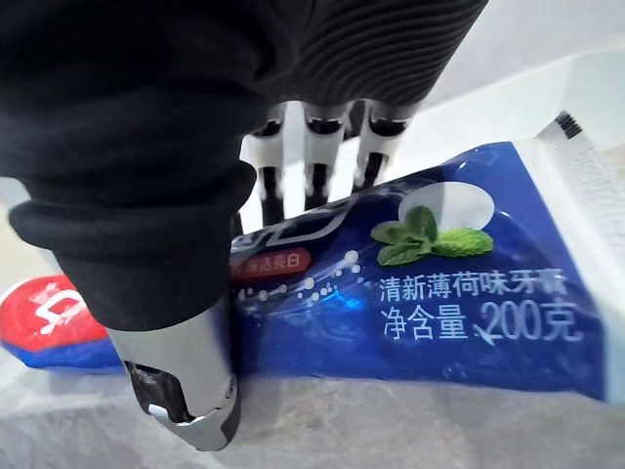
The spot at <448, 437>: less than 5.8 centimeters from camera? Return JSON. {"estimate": false}
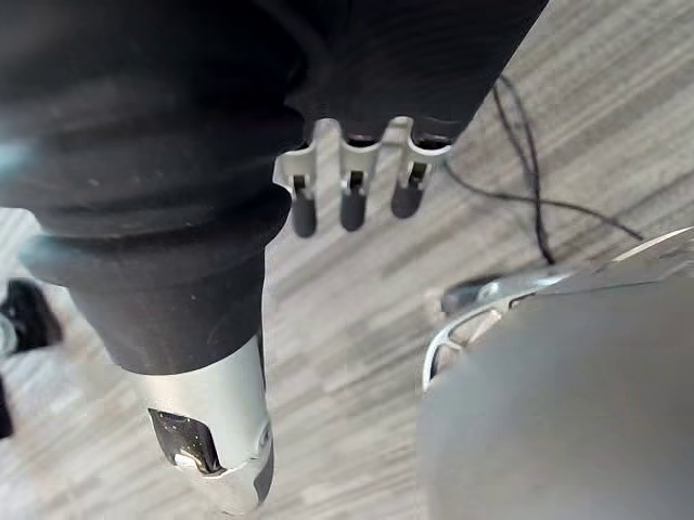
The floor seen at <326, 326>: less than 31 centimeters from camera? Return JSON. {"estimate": false}
